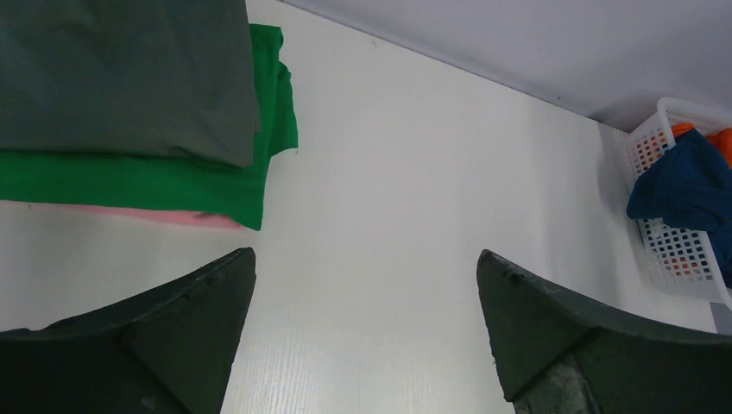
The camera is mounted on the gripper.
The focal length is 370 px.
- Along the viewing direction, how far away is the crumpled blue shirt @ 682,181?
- 527 mm, roughly.
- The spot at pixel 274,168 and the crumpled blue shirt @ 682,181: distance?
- Somewhere around 567 mm.
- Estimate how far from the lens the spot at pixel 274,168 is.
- The depth is 405 mm.
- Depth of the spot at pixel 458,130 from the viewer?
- It's about 534 mm away.
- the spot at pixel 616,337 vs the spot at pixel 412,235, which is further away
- The spot at pixel 412,235 is further.
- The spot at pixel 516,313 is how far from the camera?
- Estimated at 109 mm.
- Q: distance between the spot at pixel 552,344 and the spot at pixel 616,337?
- I'd say 24 mm.
